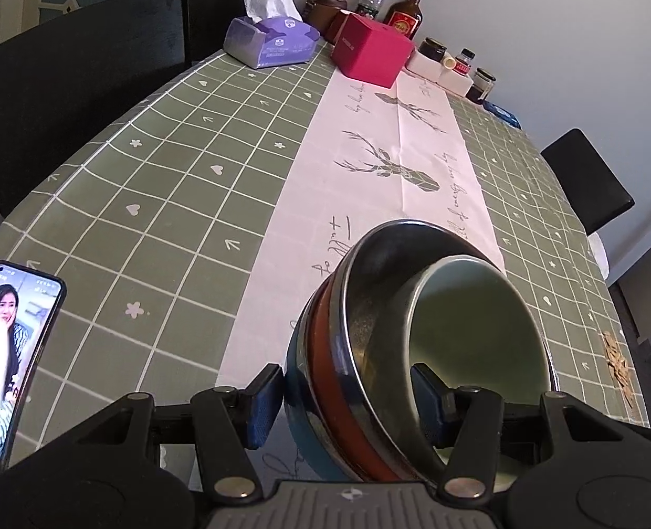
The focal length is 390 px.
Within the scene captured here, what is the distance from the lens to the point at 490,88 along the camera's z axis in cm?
99.7

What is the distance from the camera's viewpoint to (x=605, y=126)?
1.03 m

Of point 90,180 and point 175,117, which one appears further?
point 175,117

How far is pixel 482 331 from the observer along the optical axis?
177 millimetres

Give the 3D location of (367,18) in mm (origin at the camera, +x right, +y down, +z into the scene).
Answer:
(82, -542, 735)

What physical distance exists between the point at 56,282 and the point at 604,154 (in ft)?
5.01

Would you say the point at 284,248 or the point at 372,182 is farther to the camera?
the point at 372,182

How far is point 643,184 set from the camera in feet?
3.71

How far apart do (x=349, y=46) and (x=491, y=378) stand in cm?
75.6

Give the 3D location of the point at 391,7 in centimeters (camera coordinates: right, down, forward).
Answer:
(17.1, -71.7, 90.8)

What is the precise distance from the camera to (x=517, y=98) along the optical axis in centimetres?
105.4

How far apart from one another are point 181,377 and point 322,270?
0.16 m

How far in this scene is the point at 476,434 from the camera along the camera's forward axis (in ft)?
0.25

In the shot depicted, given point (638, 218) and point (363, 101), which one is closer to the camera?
point (363, 101)

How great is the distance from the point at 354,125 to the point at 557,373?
1.503 feet

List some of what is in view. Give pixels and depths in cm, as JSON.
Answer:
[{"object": "pale green bowl", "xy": [475, 334], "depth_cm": 17.8}, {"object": "blue bowl", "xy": [299, 406], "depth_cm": 12.8}, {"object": "pink box", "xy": [373, 51], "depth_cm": 70.4}, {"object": "tissue box", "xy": [271, 38], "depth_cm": 58.3}]

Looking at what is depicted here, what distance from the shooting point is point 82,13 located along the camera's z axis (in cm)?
32.2

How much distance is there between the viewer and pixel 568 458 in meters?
0.06
